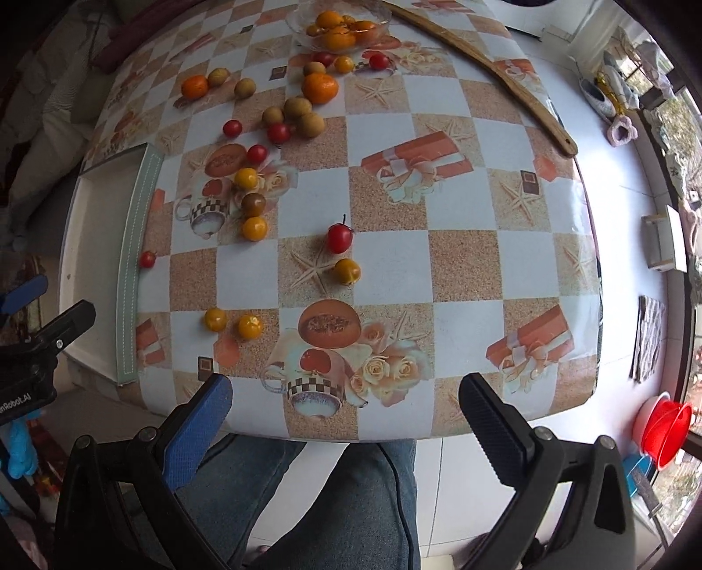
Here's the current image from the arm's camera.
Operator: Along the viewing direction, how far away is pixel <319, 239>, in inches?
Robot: The camera is separated from pixel <319, 239> by 9.0 inches.
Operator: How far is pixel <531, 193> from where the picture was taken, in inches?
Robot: Pixel <531, 193> appears at a camera distance of 8.0 inches.
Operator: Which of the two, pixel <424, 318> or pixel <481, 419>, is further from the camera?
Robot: Of the pair pixel <424, 318> and pixel <481, 419>, the one farther out is pixel <424, 318>.
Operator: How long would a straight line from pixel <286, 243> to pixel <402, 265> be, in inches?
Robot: Between pixel <286, 243> and pixel <402, 265>, the distance is 4.0 inches.
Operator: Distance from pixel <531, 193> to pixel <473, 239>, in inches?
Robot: Between pixel <473, 239> and pixel <531, 193>, the distance is 3.5 inches.
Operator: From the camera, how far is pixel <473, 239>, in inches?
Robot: The range from the camera to pixel <473, 239> is 8.3 inches.
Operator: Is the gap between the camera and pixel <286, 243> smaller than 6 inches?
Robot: No
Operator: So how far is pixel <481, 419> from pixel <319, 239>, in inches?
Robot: A straight line from pixel <481, 419> to pixel <319, 239> would be 7.4 inches long.
